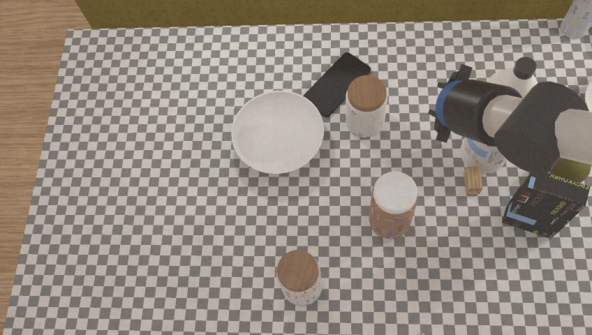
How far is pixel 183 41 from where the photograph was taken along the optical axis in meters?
1.35

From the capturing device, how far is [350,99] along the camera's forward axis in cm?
113.0

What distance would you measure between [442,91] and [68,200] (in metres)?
0.78

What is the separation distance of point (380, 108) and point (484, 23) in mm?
367

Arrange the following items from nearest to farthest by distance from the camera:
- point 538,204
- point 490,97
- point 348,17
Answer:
1. point 490,97
2. point 538,204
3. point 348,17

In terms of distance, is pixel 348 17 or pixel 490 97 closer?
pixel 490 97

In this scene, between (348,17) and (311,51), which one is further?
(348,17)

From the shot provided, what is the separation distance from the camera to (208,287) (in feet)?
3.71

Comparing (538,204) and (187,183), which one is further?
(187,183)

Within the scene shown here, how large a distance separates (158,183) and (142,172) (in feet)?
0.14

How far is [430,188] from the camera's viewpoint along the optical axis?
3.856 ft

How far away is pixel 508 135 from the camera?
657 mm

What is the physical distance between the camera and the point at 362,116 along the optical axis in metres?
1.14

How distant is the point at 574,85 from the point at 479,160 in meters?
0.29

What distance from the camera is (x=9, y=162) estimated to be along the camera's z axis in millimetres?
2297

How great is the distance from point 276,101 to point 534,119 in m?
0.68

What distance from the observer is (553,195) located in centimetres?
96.8

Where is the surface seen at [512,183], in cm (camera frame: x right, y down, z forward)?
(41.3, 3.0, 116.7)

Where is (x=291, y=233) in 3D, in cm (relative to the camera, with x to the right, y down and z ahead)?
(-0.9, 12.5, 116.0)

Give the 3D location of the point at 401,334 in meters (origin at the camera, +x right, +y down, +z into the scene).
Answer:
(0.185, 0.292, 1.072)

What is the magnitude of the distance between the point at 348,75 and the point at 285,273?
1.563ft

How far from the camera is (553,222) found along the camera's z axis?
41.41 inches

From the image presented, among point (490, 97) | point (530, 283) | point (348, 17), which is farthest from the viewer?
point (348, 17)
